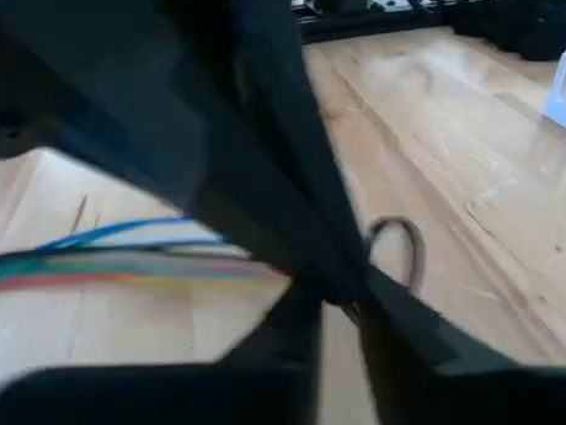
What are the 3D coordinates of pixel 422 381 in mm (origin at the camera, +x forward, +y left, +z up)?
(63, -22, -27)

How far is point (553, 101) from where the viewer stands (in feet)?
0.769

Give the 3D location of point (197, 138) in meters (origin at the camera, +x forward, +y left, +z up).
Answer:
(0.066, 0.014, 0.012)

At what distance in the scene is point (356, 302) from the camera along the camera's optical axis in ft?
0.312

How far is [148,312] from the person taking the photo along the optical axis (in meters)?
0.162

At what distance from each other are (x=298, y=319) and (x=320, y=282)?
0.054 feet

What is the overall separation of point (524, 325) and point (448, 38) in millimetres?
317

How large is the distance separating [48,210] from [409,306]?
20.8cm

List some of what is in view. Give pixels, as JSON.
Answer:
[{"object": "cables", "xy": [103, 264]}]

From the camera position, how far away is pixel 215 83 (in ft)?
0.201

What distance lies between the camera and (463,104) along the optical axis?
0.887ft

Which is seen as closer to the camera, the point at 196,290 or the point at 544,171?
the point at 196,290

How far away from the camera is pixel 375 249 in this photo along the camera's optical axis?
0.176 meters

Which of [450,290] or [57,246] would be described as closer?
[450,290]

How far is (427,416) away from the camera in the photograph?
6.1cm

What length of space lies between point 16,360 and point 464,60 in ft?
1.168

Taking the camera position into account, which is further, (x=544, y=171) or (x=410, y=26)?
(x=410, y=26)

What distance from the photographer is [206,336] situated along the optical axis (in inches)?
5.93
